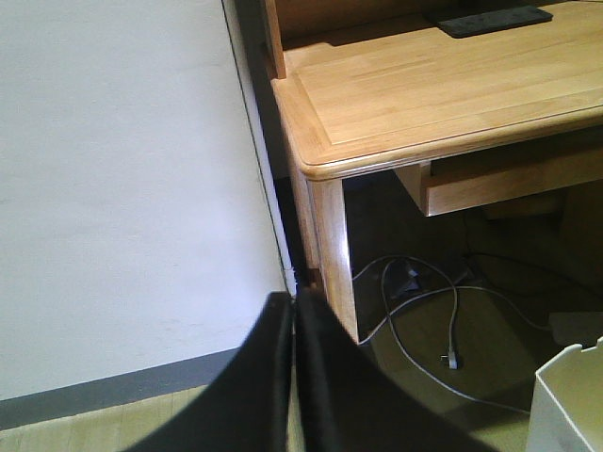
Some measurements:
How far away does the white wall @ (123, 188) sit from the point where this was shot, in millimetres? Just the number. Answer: 846
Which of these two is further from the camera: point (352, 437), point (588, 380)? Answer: point (588, 380)
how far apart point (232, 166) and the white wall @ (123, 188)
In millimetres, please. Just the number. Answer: 199
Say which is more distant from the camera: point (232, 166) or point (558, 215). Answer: point (558, 215)
